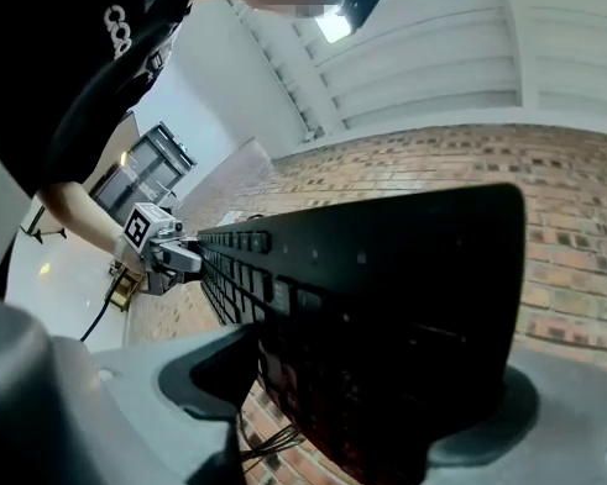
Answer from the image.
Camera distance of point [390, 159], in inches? I'd estimate 31.7 inches.
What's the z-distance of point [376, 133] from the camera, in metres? That's 1.067 metres.
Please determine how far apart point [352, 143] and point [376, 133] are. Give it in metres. My estimate is 0.175 metres.
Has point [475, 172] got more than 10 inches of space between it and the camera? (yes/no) Yes.
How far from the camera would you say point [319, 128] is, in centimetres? Maybe 175.3 centimetres.
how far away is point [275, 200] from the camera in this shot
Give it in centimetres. The camera is 121.6 centimetres from point [275, 200].
